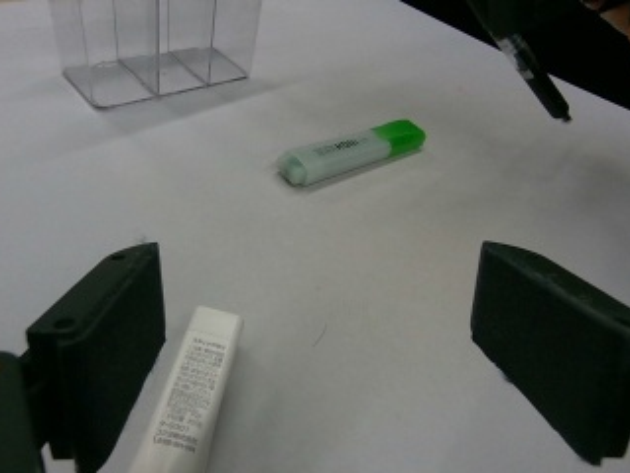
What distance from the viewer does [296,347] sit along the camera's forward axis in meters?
0.18

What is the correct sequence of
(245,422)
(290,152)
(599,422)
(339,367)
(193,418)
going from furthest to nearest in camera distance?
(290,152) > (339,367) > (245,422) > (193,418) > (599,422)

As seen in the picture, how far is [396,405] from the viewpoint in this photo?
0.18 meters

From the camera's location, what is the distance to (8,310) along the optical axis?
160 mm

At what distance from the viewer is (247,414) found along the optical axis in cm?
15.8

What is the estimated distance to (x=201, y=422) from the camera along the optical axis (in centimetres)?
13.2

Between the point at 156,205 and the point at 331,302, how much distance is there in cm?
10.3

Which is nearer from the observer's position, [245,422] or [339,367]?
[245,422]

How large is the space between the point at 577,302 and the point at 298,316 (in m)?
0.13

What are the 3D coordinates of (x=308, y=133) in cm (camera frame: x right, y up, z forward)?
(-0.5, 7.3, 30.3)

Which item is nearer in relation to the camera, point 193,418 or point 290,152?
point 193,418

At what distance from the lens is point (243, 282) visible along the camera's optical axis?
0.20 meters

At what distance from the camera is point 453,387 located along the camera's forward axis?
18.9 centimetres

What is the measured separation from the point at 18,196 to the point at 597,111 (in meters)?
0.52

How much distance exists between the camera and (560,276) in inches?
3.28

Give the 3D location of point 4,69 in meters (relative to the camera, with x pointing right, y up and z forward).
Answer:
(-0.207, 0.111, 0.269)

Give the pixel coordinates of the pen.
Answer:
(536, 75)

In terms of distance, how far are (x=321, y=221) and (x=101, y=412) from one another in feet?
0.60
